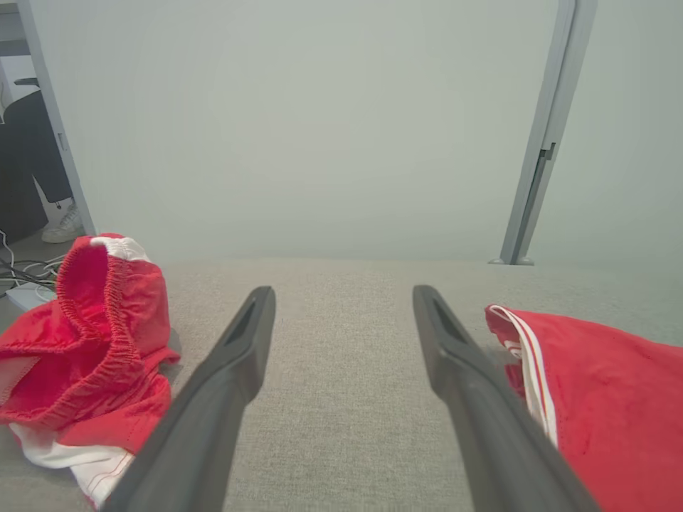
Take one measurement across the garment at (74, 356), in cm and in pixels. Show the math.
Physical span: about 15.0 cm
Opposite edges: (18, 439), (145, 254)
Span in pixels = sqrt((145 - 18)^2 + (439 - 254)^2) = 224 px
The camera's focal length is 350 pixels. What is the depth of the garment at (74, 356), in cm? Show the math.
Depth = focal length * physical span / span in pixels = 350 * 15.0 / 224 = 23.4 cm
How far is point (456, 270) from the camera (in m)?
0.488
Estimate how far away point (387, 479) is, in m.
0.225
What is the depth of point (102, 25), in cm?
61.8
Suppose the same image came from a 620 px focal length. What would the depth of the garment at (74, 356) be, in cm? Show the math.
Depth = focal length * physical span / span in pixels = 620 * 15.0 / 224 = 41.5 cm
